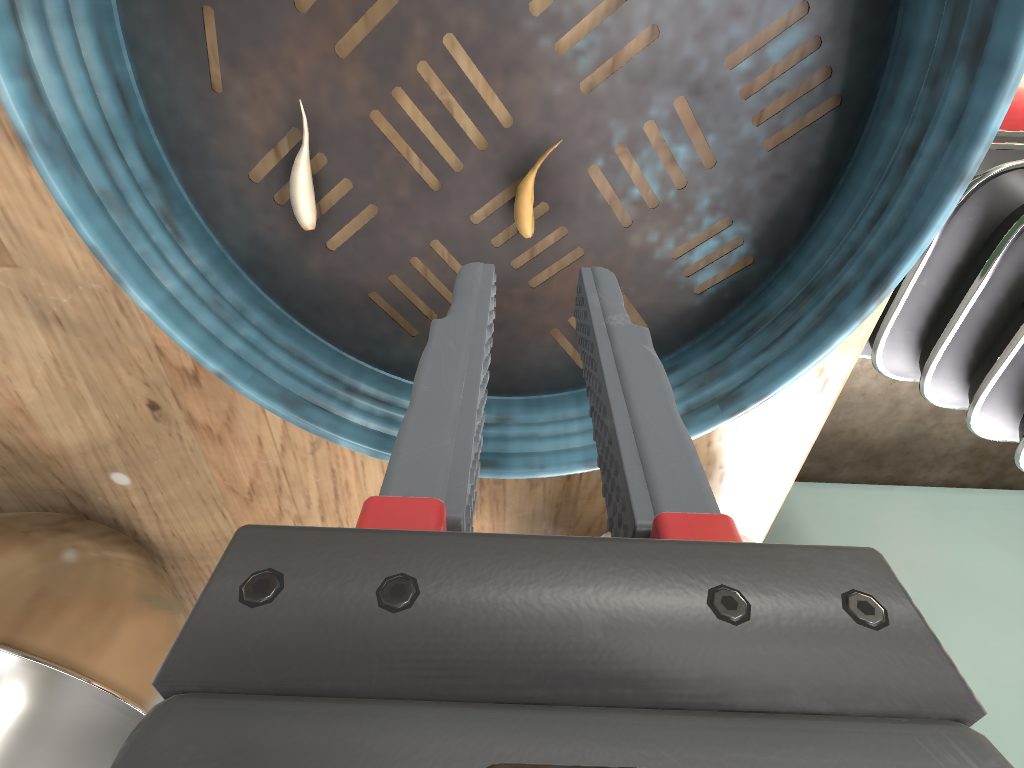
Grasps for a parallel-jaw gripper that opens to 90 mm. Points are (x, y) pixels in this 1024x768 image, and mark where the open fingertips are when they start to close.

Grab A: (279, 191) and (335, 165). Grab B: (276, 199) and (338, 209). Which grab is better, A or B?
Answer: B

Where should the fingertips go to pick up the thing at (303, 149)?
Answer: [[272, 166], [341, 190]]

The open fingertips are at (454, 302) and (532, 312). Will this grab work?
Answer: No

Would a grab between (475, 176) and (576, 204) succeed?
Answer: Yes

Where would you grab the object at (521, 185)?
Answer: [[488, 176], [566, 200]]

